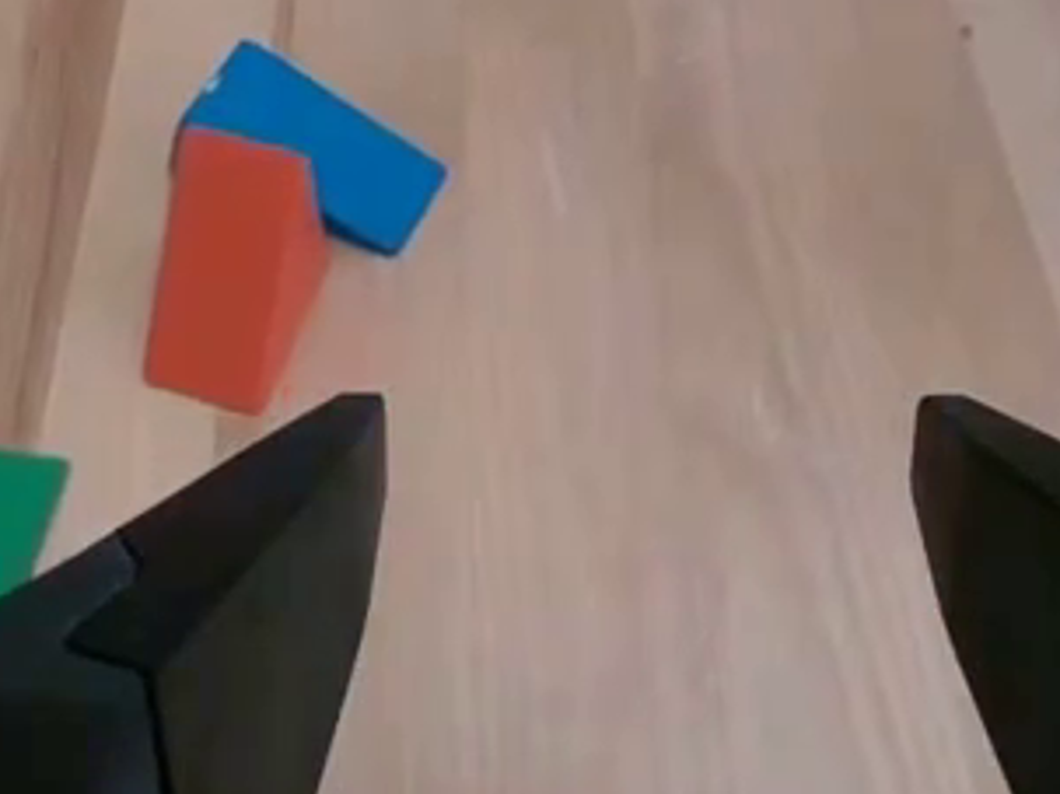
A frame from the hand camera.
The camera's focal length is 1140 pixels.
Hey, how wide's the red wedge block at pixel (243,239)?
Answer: 34mm
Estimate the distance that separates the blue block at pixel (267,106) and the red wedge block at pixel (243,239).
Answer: 39mm
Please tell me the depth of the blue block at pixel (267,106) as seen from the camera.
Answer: 265mm
